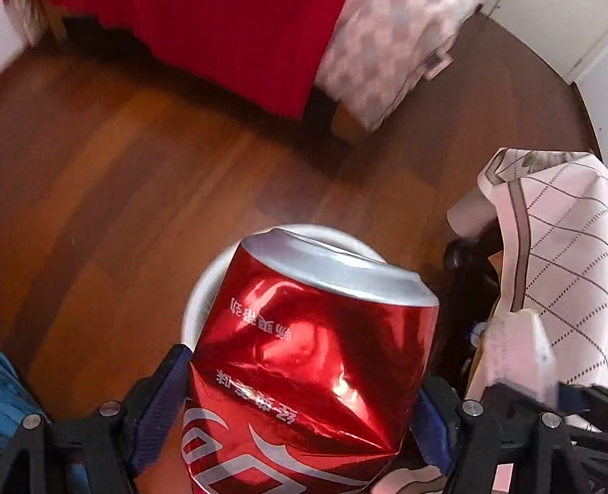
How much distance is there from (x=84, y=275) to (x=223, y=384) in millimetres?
607

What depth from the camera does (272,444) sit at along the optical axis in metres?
0.073

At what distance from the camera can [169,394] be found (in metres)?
0.079

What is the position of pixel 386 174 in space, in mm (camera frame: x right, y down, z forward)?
(202, -178, 699)

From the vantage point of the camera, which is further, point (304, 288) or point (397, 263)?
point (397, 263)

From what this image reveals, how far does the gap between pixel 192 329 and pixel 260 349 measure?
0.717 ft

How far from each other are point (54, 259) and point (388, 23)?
2.578 ft

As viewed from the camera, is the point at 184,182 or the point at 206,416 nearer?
the point at 206,416

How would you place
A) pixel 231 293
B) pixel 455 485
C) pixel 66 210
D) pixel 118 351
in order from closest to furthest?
1. pixel 455 485
2. pixel 231 293
3. pixel 118 351
4. pixel 66 210

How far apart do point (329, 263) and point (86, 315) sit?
607 millimetres

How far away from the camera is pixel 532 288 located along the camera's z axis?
0.315 meters

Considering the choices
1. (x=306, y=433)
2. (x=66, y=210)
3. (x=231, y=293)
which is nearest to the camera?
(x=306, y=433)

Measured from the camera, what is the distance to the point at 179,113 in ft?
2.172

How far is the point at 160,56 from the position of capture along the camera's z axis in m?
0.585

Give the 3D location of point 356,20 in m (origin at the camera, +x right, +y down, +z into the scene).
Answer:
(0.086, -0.355, 0.368)

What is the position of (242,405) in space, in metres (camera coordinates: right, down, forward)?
(-0.018, 0.046, 0.078)

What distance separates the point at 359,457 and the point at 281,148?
67.1 cm

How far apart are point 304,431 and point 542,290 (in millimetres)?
378

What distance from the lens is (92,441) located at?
0.049 metres

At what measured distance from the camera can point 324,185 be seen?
0.657 meters

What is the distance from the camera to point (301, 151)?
0.677m

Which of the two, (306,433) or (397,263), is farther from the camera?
(397,263)

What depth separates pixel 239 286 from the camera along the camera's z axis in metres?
0.093
